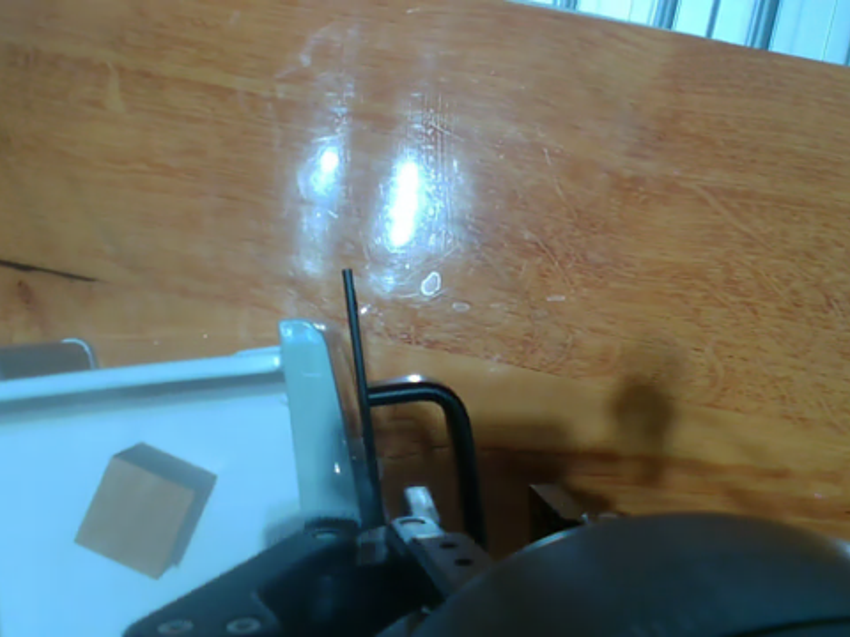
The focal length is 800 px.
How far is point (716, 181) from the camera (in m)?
0.370
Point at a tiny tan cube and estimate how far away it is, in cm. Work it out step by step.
Position in the image: (149, 501)
Opposite edges: (121, 563), (169, 455)
Apparent size = sqrt((169 - 121)^2 + (563 - 455)^2) = 118 px
Actual size: about 3.7 cm
Depth = focal length * actual size / apparent size = 800 * 3.7 / 118 = 25.1 cm
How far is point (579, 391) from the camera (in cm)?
37.5
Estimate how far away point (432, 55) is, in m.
0.376
